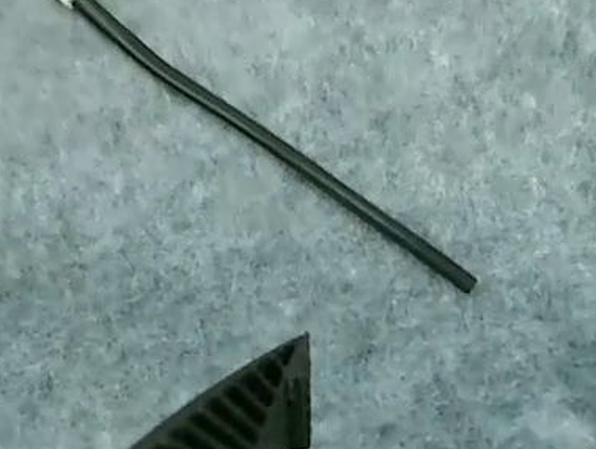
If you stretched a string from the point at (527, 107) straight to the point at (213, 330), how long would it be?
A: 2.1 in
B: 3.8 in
B
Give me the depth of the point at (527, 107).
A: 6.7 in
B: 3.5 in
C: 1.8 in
A
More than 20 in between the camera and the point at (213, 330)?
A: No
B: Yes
A
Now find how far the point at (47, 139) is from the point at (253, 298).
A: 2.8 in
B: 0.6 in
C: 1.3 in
A
